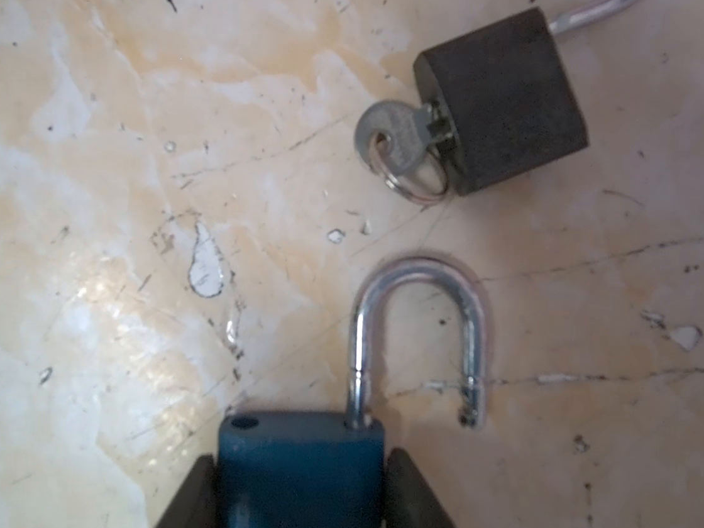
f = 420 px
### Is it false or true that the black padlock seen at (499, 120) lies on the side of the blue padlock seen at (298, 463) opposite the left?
true

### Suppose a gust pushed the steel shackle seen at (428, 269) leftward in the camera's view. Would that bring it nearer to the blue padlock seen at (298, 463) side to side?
yes

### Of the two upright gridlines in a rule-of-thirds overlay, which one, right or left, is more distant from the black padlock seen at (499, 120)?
left

